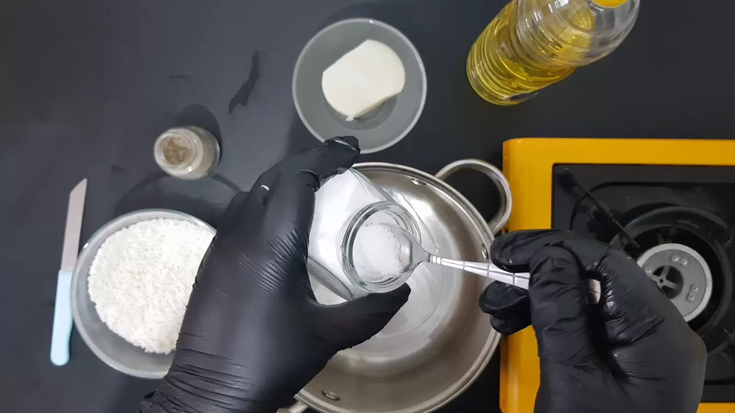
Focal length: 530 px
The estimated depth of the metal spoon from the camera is 36 cm.
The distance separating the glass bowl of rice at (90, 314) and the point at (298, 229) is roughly 24 cm.
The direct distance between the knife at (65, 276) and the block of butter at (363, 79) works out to 32 cm.
